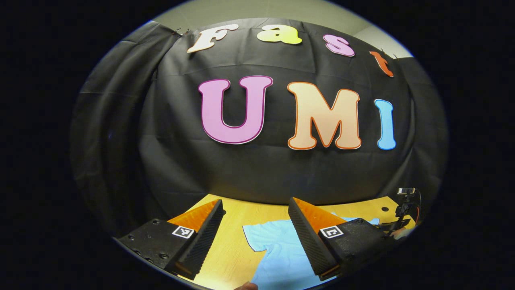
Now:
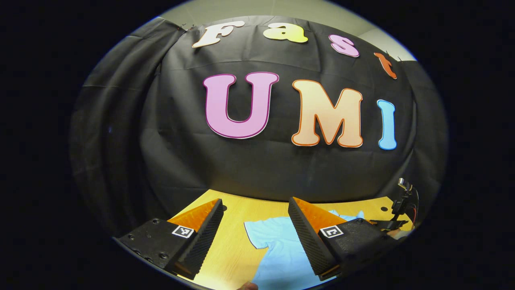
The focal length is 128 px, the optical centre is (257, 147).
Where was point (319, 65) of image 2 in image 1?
[314, 66]
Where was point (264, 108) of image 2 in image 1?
[258, 112]
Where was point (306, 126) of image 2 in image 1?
[302, 129]
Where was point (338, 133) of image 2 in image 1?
[335, 135]
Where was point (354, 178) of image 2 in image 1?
[353, 180]
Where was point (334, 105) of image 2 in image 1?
[330, 107]
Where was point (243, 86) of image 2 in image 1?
[238, 91]
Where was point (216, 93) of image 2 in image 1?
[211, 99]
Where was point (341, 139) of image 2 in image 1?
[339, 141]
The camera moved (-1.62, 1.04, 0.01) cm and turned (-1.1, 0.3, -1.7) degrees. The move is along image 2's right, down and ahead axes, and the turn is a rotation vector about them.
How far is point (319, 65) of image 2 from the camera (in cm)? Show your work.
Same point in image 1: (314, 66)
Lens distortion: too large to triangulate
Estimated depth ≈ 40.3 cm
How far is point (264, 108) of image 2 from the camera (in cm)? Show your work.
Same point in image 1: (258, 112)
Lens distortion: too large to triangulate
Estimated depth ≈ 46.3 cm
